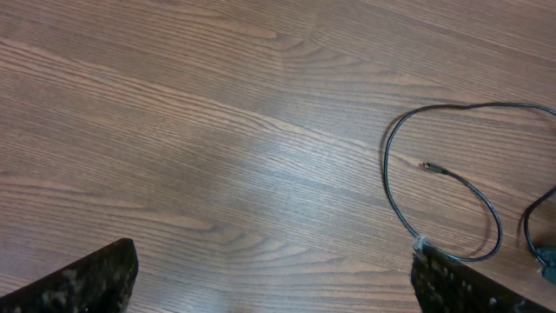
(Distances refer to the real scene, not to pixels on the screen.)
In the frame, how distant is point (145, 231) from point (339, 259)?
264 mm

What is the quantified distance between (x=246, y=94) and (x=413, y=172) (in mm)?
268

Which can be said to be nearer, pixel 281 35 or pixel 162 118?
pixel 162 118

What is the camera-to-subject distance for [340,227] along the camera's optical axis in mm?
395

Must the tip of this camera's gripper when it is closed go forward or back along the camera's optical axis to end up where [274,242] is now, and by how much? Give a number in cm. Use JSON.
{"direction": "forward", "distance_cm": 28.9}

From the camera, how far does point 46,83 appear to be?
0.373 meters

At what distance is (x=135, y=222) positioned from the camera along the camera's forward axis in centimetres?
36.9

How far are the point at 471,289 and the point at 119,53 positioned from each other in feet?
1.476

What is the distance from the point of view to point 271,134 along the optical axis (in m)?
0.396

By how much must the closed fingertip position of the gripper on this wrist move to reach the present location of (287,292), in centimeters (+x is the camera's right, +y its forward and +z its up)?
(1.3, 28.5, -14.9)

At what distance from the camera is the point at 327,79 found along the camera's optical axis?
41.1 cm

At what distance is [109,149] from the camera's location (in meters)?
0.373

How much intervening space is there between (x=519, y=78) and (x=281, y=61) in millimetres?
382

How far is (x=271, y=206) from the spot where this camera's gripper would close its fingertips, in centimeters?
29.5

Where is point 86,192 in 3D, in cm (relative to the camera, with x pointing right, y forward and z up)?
(-25.2, 36.6, -4.6)

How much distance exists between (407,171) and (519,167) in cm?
18.4

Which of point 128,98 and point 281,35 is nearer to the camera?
point 128,98

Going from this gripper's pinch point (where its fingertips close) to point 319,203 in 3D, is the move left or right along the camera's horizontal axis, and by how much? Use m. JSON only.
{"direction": "right", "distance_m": 0.057}

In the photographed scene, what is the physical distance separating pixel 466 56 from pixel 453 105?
8.4 centimetres

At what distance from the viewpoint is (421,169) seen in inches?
16.31

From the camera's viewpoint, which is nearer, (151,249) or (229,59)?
(151,249)

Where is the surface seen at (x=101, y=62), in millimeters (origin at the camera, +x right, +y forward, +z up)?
(-243, 382, 130)

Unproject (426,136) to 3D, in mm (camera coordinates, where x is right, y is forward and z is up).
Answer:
(220, 419, 31)

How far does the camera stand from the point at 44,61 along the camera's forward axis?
37.5cm

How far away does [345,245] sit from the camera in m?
0.394
